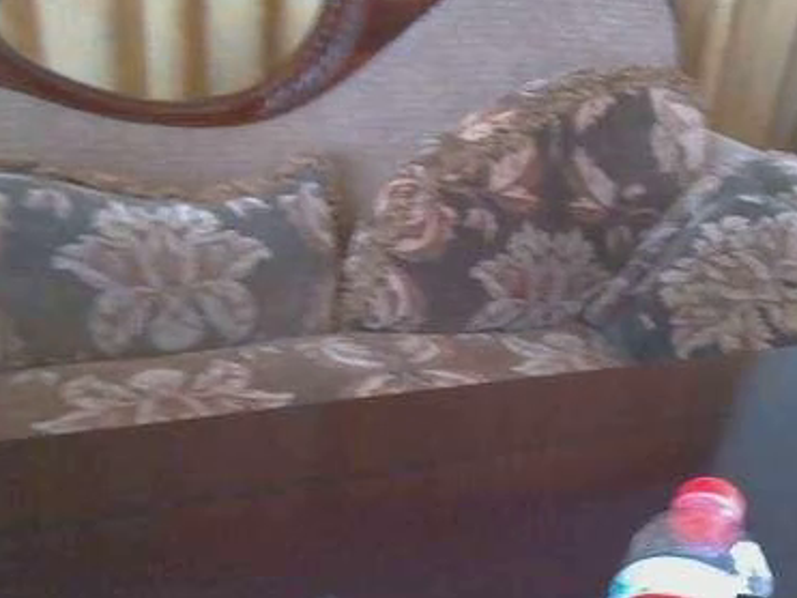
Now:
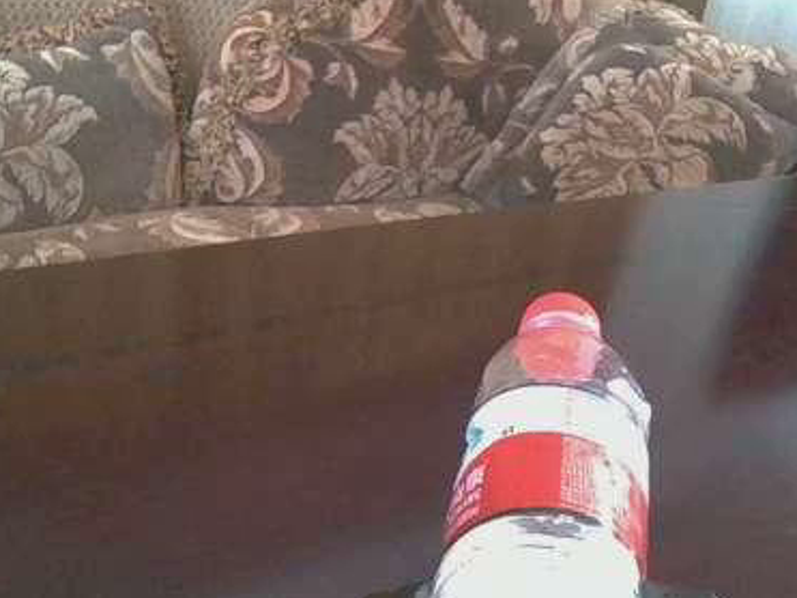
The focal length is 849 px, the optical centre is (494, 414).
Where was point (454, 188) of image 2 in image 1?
[578, 319]
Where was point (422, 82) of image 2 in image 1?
[552, 225]
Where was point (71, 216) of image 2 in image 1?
[241, 338]
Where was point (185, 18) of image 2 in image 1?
[350, 171]
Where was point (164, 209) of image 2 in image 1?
[319, 334]
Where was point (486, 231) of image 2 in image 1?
[599, 386]
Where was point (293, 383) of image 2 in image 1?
[434, 515]
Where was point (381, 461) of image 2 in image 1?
[501, 583]
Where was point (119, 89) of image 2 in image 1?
[290, 231]
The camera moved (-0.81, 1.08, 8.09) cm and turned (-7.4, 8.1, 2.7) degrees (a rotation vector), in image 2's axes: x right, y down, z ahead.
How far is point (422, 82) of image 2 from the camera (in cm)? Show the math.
In image 1: (552, 225)
Lens distortion: small
With the camera's turn undone = (552, 225) rotated by (7.4, -8.1, -2.7) degrees = (420, 106)
Parallax in y = 106 - 82 = 24 px
Pixels from centre = 106 - 414 = -308 px
Depth = (focal length * move down - pixels from centre * move ahead) / parallax = (849 * 1.08 - (-308) * 8.09) / 24 = (916.92 - (-2491.72)) / 24 = 3408.64 / 24 = 142.0 cm
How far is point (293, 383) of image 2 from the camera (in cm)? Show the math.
In image 1: (434, 515)
Lens distortion: small
With the camera's turn undone = (434, 515) rotated by (7.4, -8.1, -2.7) degrees = (314, 411)
Parallax in y = 411 - 383 = 28 px
Pixels from centre = 411 - 414 = -3 px
Depth = (focal length * move down - pixels from centre * move ahead) / parallax = (849 * 1.08 - (-3) * 8.09) / 28 = (916.92 - (-24.27)) / 28 = 941.19 / 28 = 33.6 cm
